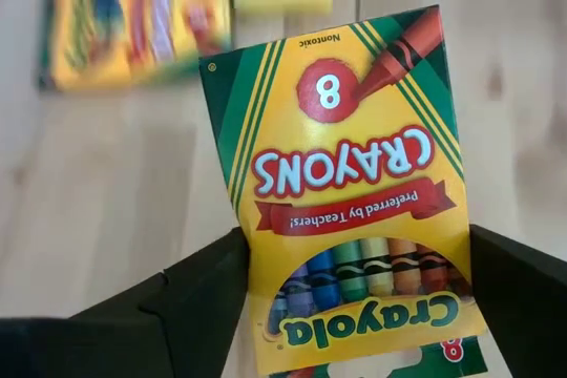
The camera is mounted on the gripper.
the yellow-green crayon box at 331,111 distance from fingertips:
4.3 centimetres
